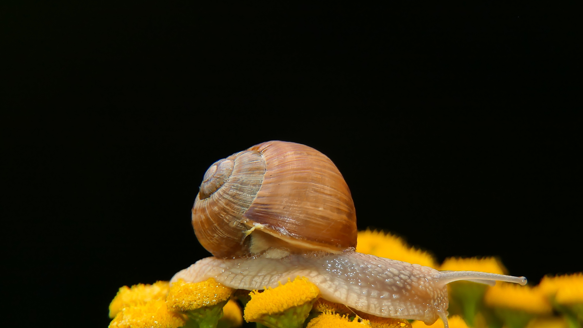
Prompt: What's the distance to the brown snail shell from the camera position?
Response: 8 centimetres.

Prompt: what is distance between the spot at pixel column 240, row 273 and the snail near column 307, row 236
Response: 1 centimetre.

Prompt: Distance, the spot at pixel column 184, row 145 to the brown snail shell near column 274, row 202?
Response: 4 centimetres.

Prompt: Check: the snail nearer than 4 centimetres to camera?
Response: No.

Prompt: Checking: how far is the spot at pixel column 240, row 273 from my camera right now?
Response: 8 centimetres.

Prompt: How far does the spot at pixel column 157, row 73 lie from the point of view of this shot?
Response: 11 centimetres.

